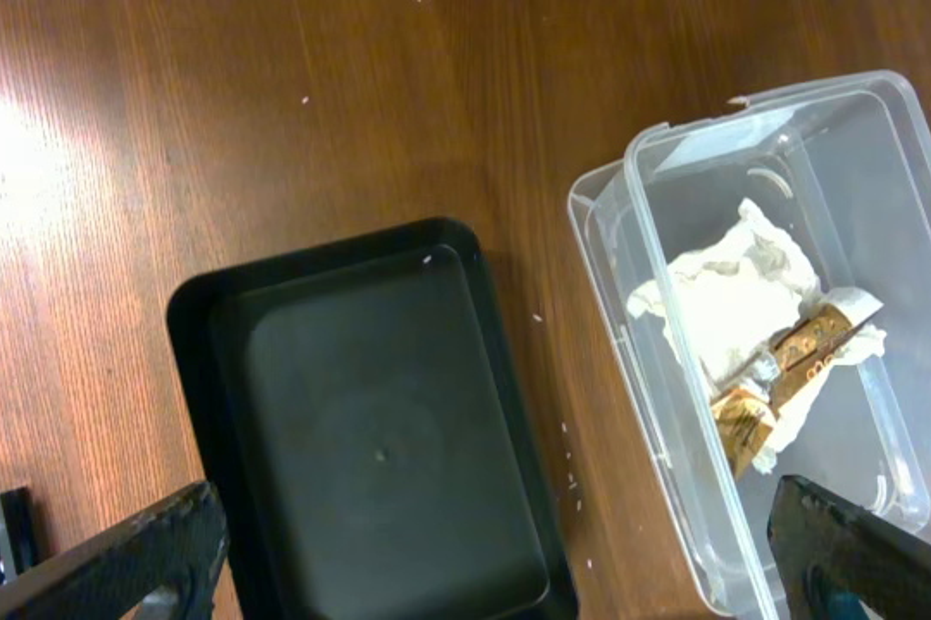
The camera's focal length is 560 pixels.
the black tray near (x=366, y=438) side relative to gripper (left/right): Left.
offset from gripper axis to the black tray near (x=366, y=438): 0.09m to the left, 0.16m down.
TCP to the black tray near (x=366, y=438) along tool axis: 0.22m.
